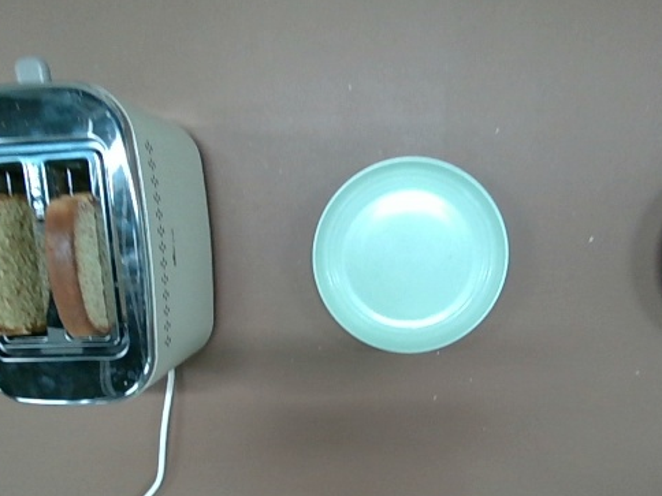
farther from viewpoint the bread vs the mint-green plate = The mint-green plate
the mint-green plate breadth = 20.0 cm
